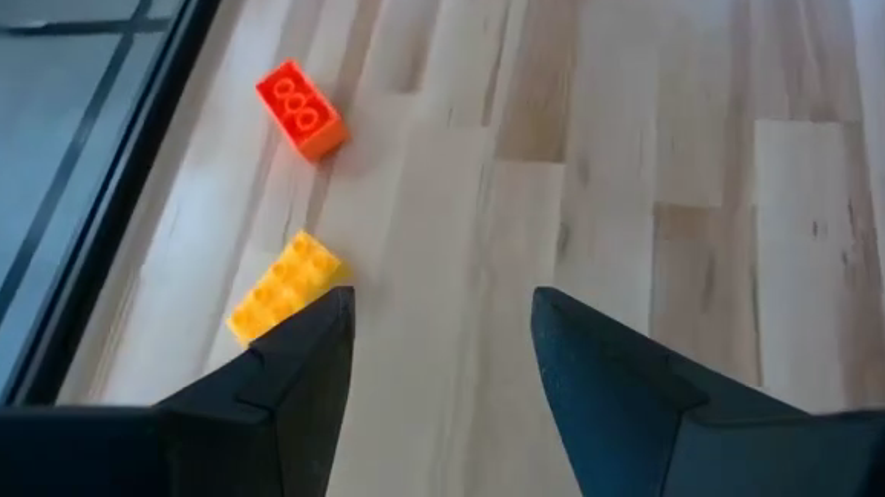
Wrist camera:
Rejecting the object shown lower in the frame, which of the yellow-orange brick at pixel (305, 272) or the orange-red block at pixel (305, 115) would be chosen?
the orange-red block

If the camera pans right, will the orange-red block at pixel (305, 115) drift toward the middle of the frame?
no

